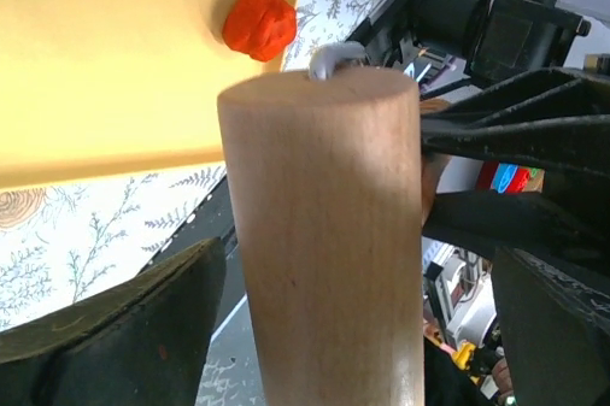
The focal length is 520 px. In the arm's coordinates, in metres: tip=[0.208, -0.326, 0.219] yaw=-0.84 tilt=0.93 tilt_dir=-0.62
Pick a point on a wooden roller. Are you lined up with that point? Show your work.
Wooden roller: at (321, 136)
Where the gripper would land if it went straight down: (20, 65)
Error right in the image ≈ -0.025 m, ignoring height (the point only appears right of the landing spot because of the viewpoint)
Error up in the image ≈ 0.060 m, ignoring height (the point only appears below the landing spot because of the viewpoint)
Image right, in the arm's axes = (cos(yaw), sin(yaw)) = (cos(-0.84), sin(-0.84)) = (0.667, -0.745)
Image up, in the arm's axes = (-sin(yaw), cos(yaw)) = (0.745, 0.667)
Move = error right × image right + error up × image up = -0.025 × (0.667, -0.745) + 0.060 × (0.745, 0.667) = (0.028, 0.059) m
Target = tip + move = (0.208, -0.326) + (0.028, 0.059) = (0.236, -0.267) m
Distance to move = √(0.028² + 0.059²) = 0.065 m
Lined up (within 0.02 m)? 0.065 ≥ 0.02, so no
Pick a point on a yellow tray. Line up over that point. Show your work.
Yellow tray: at (54, 66)
Where the gripper would land if it went straight down: (20, 65)
Error right in the image ≈ 0.015 m
Error up in the image ≈ -0.006 m
Image right, in the arm's axes = (cos(yaw), sin(yaw)) = (cos(-0.84), sin(-0.84)) = (0.667, -0.745)
Image up, in the arm's axes = (-sin(yaw), cos(yaw)) = (0.745, 0.667)
Move = error right × image right + error up × image up = 0.015 × (0.667, -0.745) + (-0.006) × (0.745, 0.667) = (0.006, -0.015) m
Target = tip + move = (0.208, -0.326) + (0.006, -0.015) = (0.214, -0.341) m
Distance to move = √(0.006² + (-0.015)²) = 0.016 m
Lined up before the move (within 0.02 m)? 0.016 < 0.02, so yes
